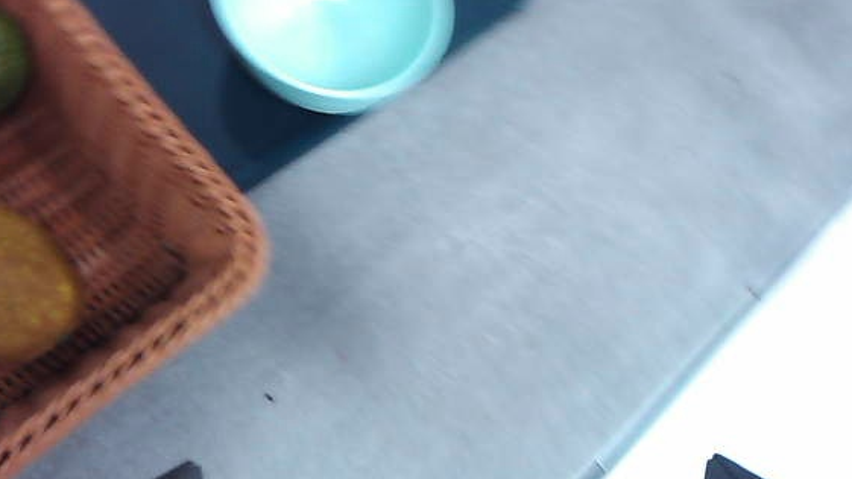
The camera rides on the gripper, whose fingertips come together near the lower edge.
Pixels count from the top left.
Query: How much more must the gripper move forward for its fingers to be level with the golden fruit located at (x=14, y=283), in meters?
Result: 0.174m
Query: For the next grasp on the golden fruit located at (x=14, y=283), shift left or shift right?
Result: left
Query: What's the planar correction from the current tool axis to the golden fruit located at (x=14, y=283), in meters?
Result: left: 0.188m, down: 0.021m
